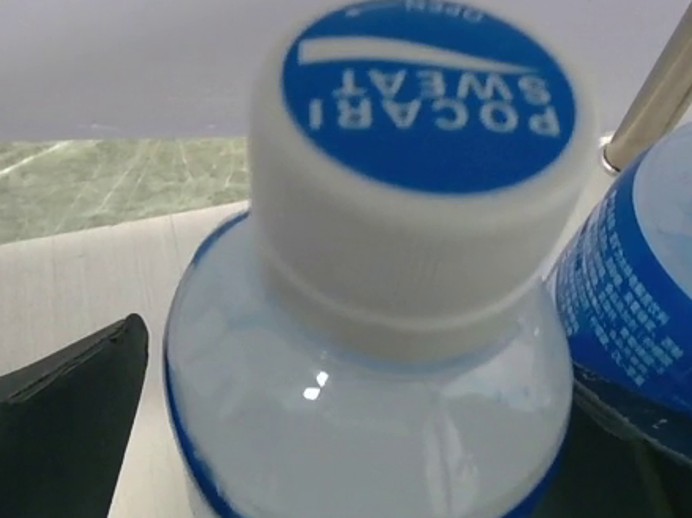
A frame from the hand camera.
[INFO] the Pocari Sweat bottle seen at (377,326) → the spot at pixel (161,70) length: 359 millimeters
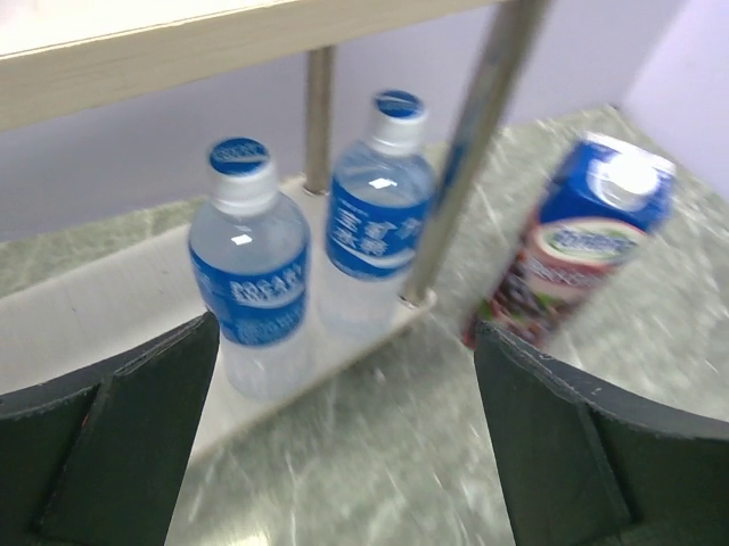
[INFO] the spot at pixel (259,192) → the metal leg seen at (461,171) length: 142 millimeters
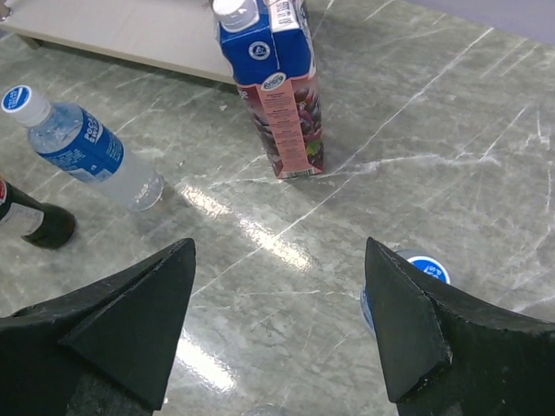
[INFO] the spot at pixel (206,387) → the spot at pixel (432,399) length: 376 millimeters
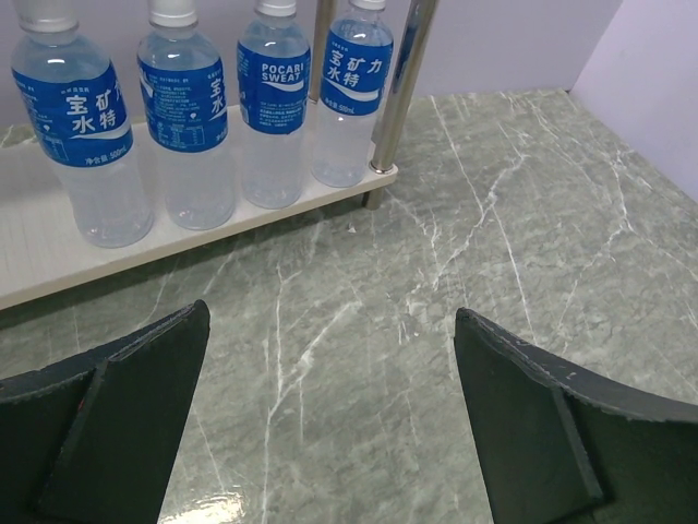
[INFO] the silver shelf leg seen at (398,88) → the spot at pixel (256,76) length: 162 millimeters
